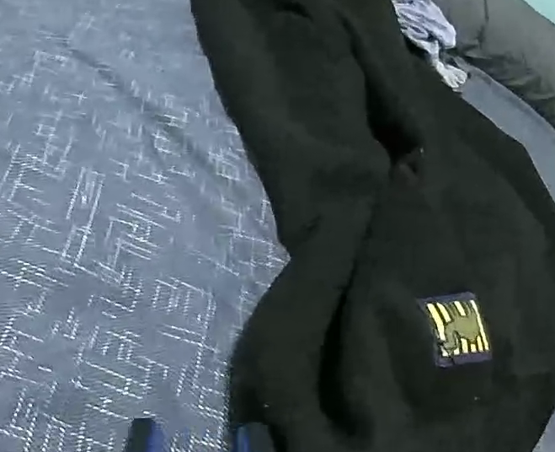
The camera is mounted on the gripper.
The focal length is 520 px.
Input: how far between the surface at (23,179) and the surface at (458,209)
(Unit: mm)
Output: ~254 mm
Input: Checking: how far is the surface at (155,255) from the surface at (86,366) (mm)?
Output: About 57 mm apart.
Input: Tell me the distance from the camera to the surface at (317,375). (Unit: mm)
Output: Depth: 195 mm.
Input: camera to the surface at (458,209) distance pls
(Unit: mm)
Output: Roughly 322 mm.
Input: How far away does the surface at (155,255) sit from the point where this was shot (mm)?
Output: Estimated at 197 mm.
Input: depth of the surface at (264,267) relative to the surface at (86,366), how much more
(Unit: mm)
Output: 74 mm behind.
